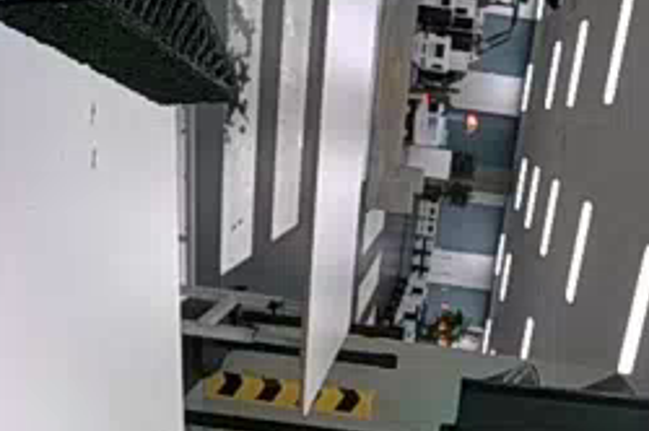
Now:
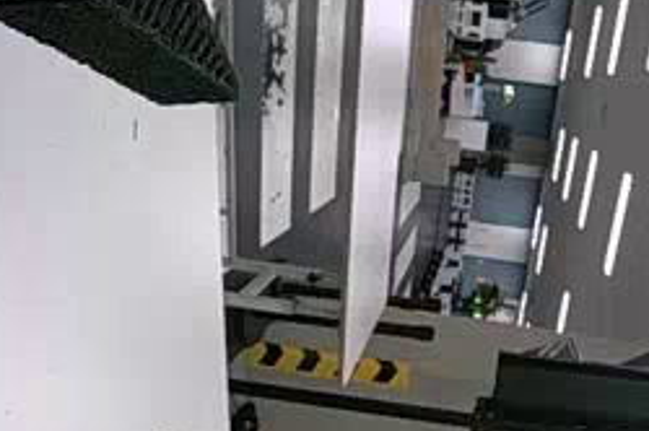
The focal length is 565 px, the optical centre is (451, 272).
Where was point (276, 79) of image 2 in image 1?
[238, 106]
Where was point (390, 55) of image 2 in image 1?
[354, 86]
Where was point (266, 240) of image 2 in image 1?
[226, 267]
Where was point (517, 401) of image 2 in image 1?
[480, 427]
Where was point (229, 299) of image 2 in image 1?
[187, 328]
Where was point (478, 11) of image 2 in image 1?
[442, 43]
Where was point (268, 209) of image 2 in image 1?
[229, 236]
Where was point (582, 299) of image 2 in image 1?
[545, 326]
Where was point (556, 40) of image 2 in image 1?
[518, 72]
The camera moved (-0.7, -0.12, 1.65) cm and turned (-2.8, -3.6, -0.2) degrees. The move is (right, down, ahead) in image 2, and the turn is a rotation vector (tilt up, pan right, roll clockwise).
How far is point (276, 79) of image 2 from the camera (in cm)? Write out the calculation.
Match in image 1: (238, 106)
Lens distortion: small
Corrected for the turn = (238, 106) rotated by (2.8, 3.6, 0.2) degrees = (275, 79)
Disparity in x = 275 - 276 = -1 px, too small to triangulate
Depth by eye: about 260.8 cm
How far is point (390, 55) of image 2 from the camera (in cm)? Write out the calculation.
Match in image 1: (354, 86)
Lens distortion: small
Corrected for the turn = (354, 86) rotated by (2.8, 3.6, 0.2) degrees = (390, 56)
Disparity in y = 56 - 55 = 1 px, too small to triangulate
Depth by eye: about 144.1 cm
